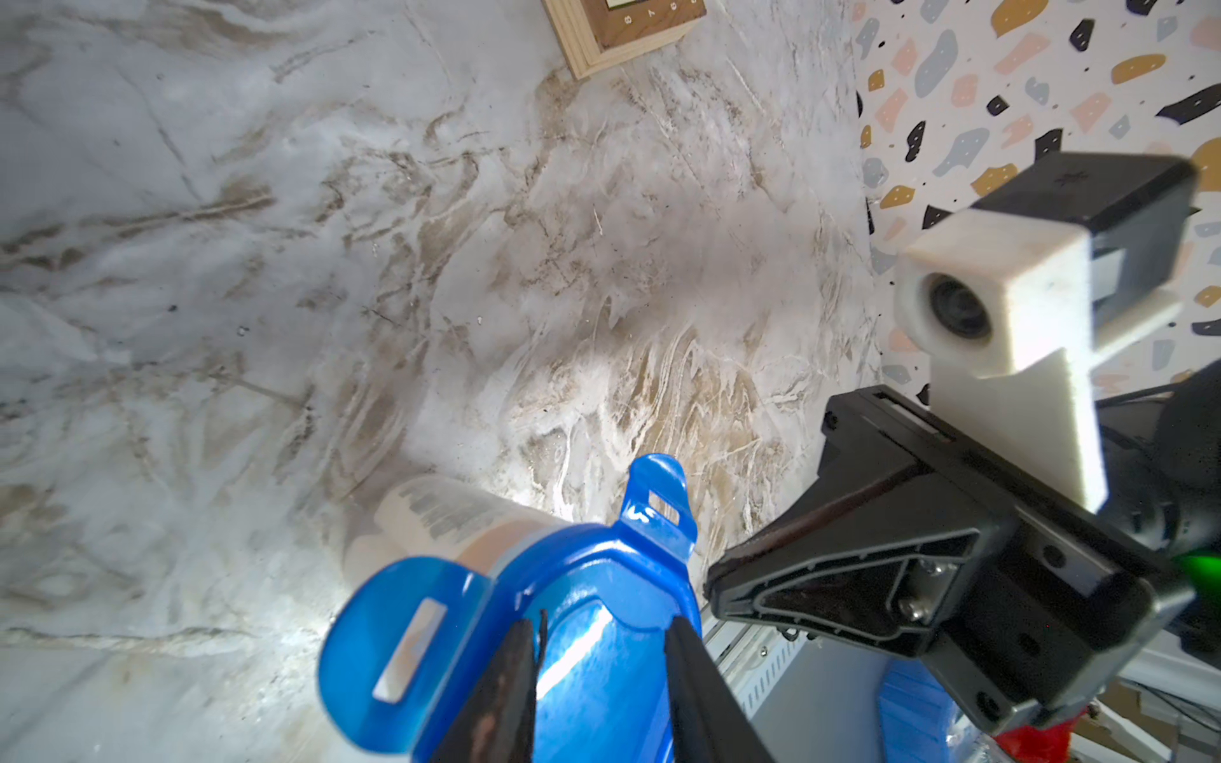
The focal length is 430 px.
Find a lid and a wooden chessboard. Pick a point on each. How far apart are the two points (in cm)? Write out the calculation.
Lid: at (608, 581), depth ≈ 10.7 cm
Wooden chessboard: at (604, 35), depth ≈ 25.4 cm
Offset across the image ≈ 24.4 cm
Depth offset = 25.4 − 10.7 = 14.7 cm
Distance = √(offset across the image² + depth offset²) = √(24.4² + 14.7²) = 28.5 cm
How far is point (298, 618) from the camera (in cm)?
19.0
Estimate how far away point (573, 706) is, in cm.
10.2
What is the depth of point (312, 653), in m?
0.193
